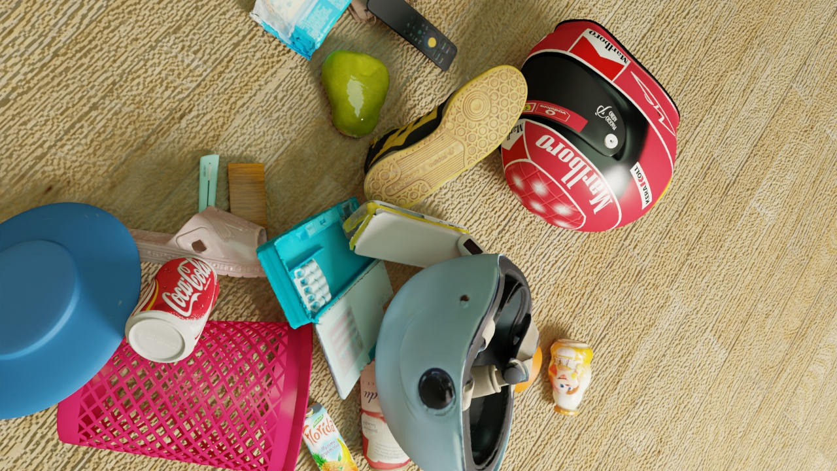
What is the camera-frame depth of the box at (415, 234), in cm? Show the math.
Edges: (343, 224), (469, 251)
Real size parallel to the image plane ≈ 16.3 cm
Apparent size = √((469 - 343)² + (251 - 224)²) = 129 px
Focal length ≈ 600 px
Distance from the camera = focal length · real size / apparent size = 600 · 16.3 / 129 = 75.8 cm
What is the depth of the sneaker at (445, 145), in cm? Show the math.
Edges: (363, 190), (527, 88)
Real size parallel to the image plane ≈ 24.8 cm
Apparent size = √((527 - 363)² + (190 - 88)²) = 193 px
Distance from the camera = focal length · real size / apparent size = 600 · 24.8 / 193 = 77.1 cm
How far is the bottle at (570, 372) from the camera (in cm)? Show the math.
Edges: (573, 340), (564, 414)
Real size parallel to the image plane ≈ 11.3 cm
Apparent size = √((573 - 564)² + (414 - 340)²) = 75 px
Distance from the camera = focal length · real size / apparent size = 600 · 11.3 / 75 = 90.4 cm
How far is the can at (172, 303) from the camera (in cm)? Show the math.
Edges: (201, 259), (147, 359)
Real size parallel to the image plane ≈ 11.2 cm
Apparent size = √((201 - 147)² + (359 - 259)²) = 114 px
Distance from the camera = focal length · real size / apparent size = 600 · 11.2 / 114 = 58.9 cm
